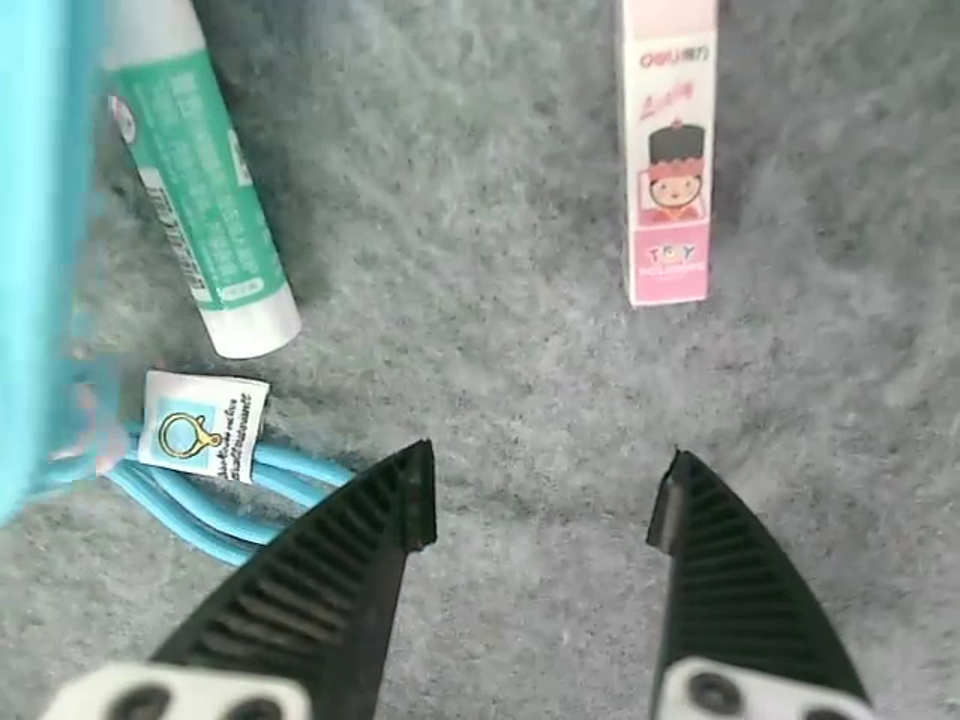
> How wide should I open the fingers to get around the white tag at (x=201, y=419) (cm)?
About 3.0 centimeters, judging by the image.
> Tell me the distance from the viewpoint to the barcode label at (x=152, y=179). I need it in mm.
Estimated at 133 millimeters.
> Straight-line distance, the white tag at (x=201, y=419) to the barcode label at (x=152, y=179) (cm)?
It's about 6.6 centimeters.
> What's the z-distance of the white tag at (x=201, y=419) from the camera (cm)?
Roughly 17.5 centimeters.
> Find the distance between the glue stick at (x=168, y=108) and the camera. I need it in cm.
The depth is 12.5 centimeters.
